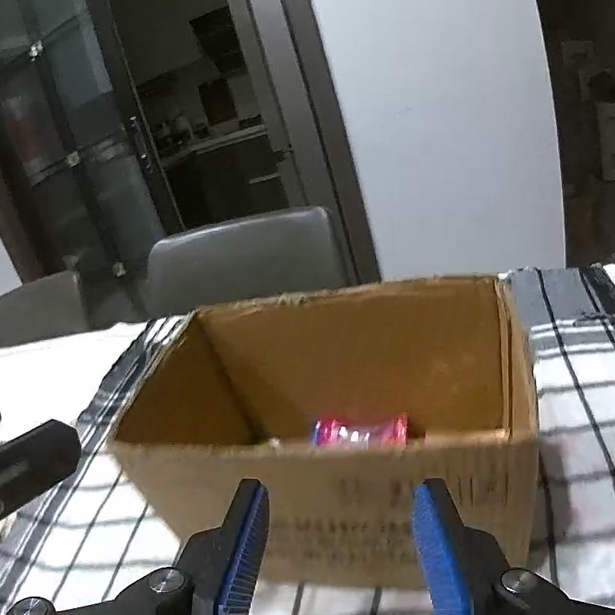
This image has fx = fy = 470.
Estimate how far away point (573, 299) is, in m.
0.52
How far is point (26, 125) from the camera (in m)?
1.42
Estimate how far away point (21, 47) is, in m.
1.21
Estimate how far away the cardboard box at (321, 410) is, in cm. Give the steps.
True size ≈ 19.9 cm
Endpoints: (310, 294), (339, 584)
Apparent size = √((339 − 310)² + (584 − 294)²) = 291 px
Depth = focal length × true size ÷ apparent size = 470 × 19.9 ÷ 291 = 32.1 cm
